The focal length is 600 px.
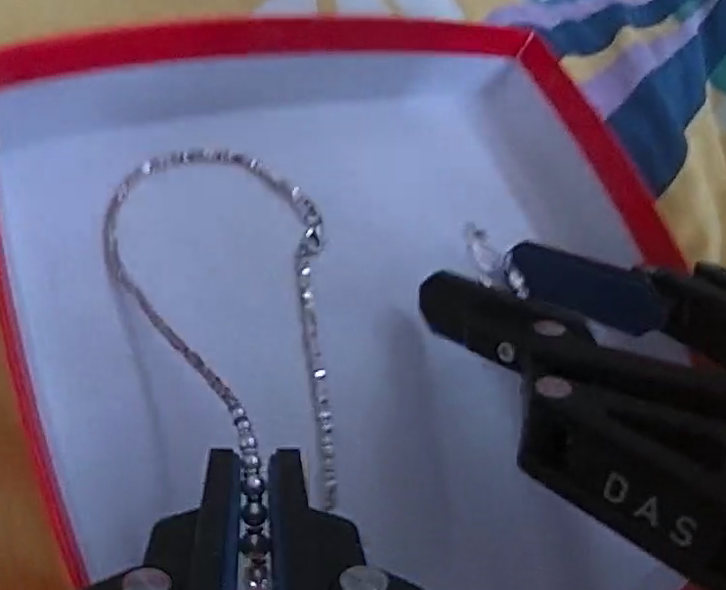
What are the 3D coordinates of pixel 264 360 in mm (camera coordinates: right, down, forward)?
(-26, 18, 160)

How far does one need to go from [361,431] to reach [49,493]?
3.43 inches

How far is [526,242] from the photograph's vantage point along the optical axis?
0.20 metres

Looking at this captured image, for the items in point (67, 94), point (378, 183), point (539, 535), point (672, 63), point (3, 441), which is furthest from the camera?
point (672, 63)

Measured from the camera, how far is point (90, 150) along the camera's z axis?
16.4 cm

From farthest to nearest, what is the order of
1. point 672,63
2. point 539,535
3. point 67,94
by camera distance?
1. point 672,63
2. point 539,535
3. point 67,94

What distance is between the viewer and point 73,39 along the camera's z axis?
13.5cm

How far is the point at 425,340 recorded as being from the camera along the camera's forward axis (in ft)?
0.60

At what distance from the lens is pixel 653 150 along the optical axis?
0.862 feet

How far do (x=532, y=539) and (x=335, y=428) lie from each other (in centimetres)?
7.1

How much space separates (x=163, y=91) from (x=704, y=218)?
24.0 centimetres

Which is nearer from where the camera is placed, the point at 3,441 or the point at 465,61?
the point at 3,441

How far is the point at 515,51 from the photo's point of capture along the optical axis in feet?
0.74

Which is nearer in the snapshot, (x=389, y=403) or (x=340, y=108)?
(x=389, y=403)

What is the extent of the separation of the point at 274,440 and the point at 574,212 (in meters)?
0.14

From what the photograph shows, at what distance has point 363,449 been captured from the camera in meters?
0.16

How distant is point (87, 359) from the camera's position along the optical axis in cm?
14.1

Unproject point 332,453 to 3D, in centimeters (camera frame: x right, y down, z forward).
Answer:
(-0.7, 4.2, 15.6)

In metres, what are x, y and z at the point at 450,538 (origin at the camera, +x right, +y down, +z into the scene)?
(0.026, 0.067, 0.158)

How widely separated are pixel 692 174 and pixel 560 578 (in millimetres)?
201

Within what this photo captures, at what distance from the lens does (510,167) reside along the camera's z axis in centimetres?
23.0
